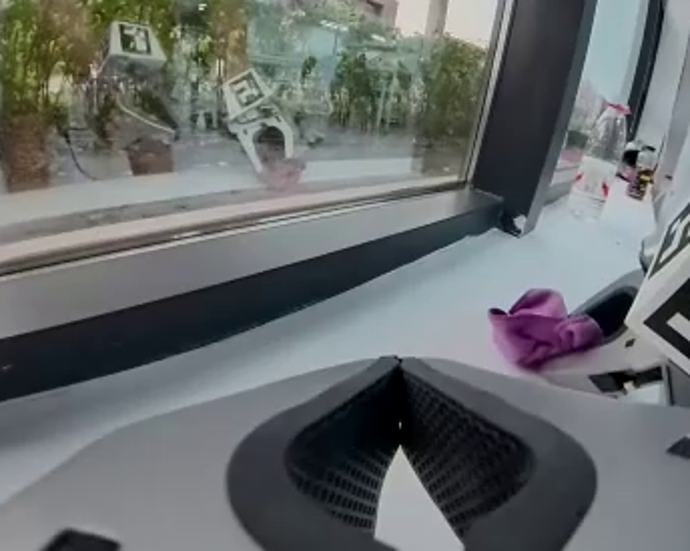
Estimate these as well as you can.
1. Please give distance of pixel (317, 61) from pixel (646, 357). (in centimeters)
About 35.7 centimeters.
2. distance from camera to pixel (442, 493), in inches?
Roughly 3.5 inches.
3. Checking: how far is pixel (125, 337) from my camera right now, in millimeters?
191 millimeters, roughly.
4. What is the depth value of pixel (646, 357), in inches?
Roughly 4.8 inches from the viewpoint.
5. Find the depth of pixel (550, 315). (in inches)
8.9 inches, roughly.
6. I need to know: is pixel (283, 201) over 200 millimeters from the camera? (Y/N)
Y.
